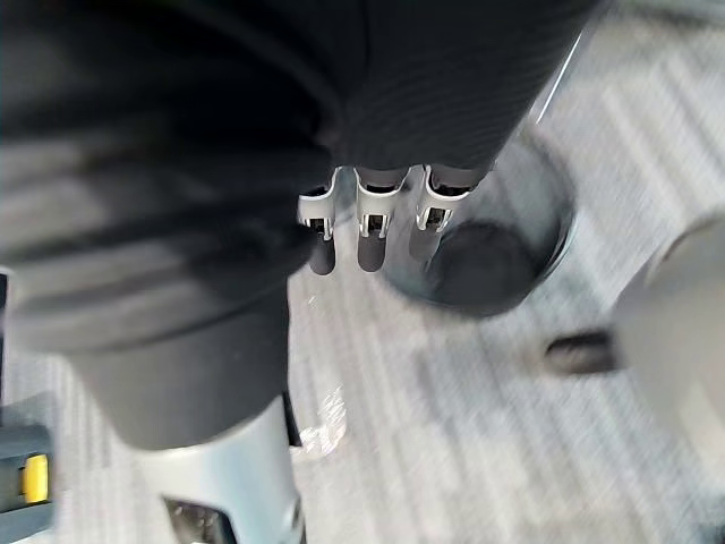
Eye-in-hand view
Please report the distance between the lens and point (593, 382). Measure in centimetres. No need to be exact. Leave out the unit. 49
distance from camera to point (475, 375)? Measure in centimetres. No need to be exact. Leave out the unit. 55
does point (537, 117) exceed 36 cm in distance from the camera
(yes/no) Yes.
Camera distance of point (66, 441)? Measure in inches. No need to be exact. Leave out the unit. 40
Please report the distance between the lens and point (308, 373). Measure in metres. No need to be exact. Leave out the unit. 0.69
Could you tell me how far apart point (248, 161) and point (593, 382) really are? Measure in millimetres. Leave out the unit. 587
